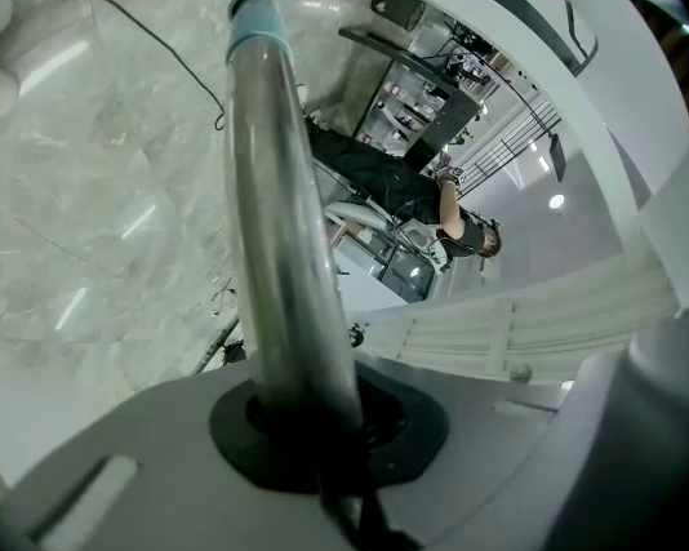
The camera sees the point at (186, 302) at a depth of 134.4 cm.
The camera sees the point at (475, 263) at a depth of 639.0 cm.
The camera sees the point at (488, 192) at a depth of 617.9 cm.
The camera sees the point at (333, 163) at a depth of 96.3 cm.
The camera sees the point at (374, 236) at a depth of 719.9 cm.
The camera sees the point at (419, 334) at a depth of 348.8 cm.
